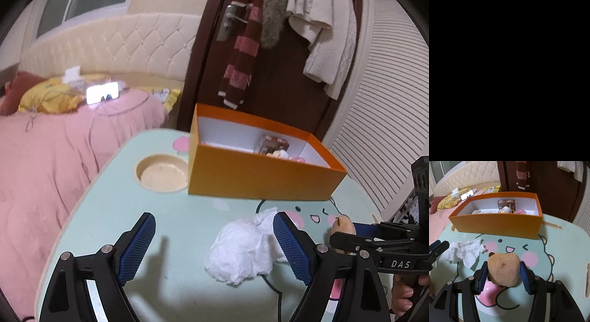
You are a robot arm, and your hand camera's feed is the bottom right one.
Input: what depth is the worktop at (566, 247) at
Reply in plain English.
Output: Seen from the camera, the worktop at (566, 247) lies at a depth of 15.8 cm.
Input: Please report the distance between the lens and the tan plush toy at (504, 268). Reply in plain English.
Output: Judging by eye, the tan plush toy at (504, 268) is 9.6 cm from the camera.
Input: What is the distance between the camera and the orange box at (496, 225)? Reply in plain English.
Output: Judging by eye, the orange box at (496, 225) is 16.9 cm from the camera.
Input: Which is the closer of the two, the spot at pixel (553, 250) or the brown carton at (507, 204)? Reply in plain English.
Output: Between the spot at pixel (553, 250) and the brown carton at (507, 204), the one more in the foreground is the spot at pixel (553, 250).
